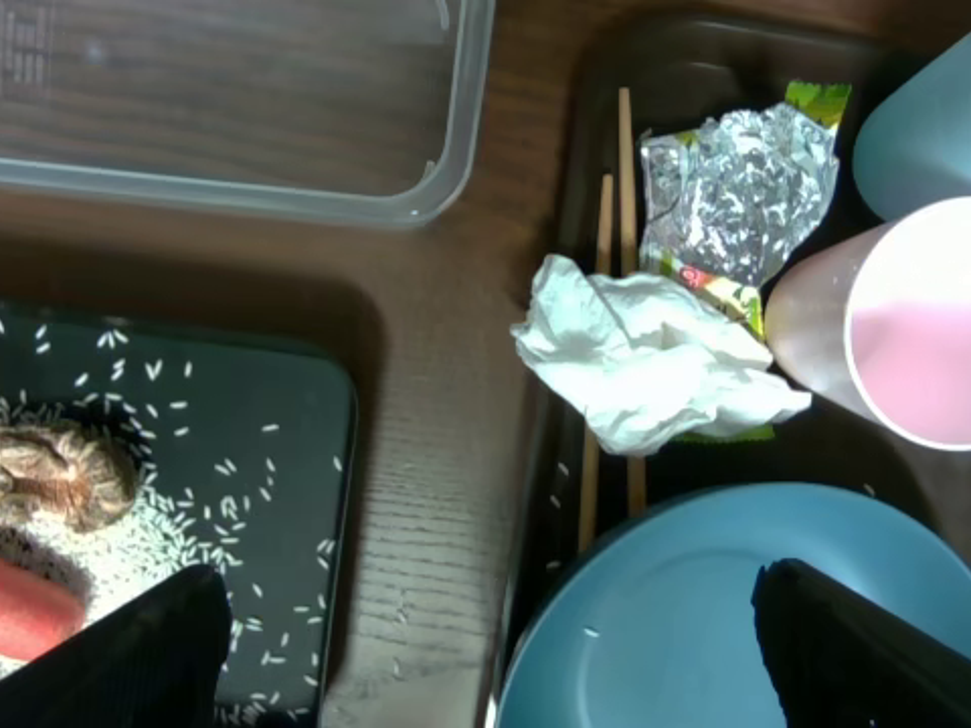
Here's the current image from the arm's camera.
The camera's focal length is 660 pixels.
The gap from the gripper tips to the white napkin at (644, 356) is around 16.4 cm.
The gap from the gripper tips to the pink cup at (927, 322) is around 22.5 cm.
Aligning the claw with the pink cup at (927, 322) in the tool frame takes 16.2 cm to the right and 2.1 cm down.
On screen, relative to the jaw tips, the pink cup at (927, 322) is higher.
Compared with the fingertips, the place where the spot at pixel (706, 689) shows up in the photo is lower.
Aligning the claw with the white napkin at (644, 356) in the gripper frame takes 5.6 cm to the right and 3.3 cm down.
